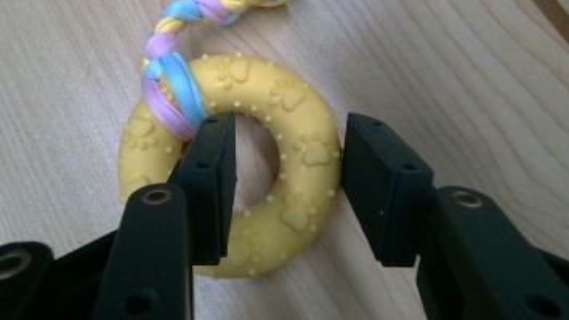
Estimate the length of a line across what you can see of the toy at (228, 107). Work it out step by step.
Real size ≈ 5.2 cm
Opposite edges: (135, 107), (326, 107)
Size in pixels = 326 − 135 = 191 px
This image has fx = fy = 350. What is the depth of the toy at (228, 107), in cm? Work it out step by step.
Distance from the camera = focal length × real size / size in pixels = 350 × 5.2 / 191 = 9.5 cm
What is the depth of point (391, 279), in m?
0.108
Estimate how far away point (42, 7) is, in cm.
14.1
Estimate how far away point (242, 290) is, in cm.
11.1
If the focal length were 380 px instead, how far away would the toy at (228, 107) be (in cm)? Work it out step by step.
Distance from the camera = focal length × real size / size in pixels = 380 × 5.2 / 191 = 10.3 cm
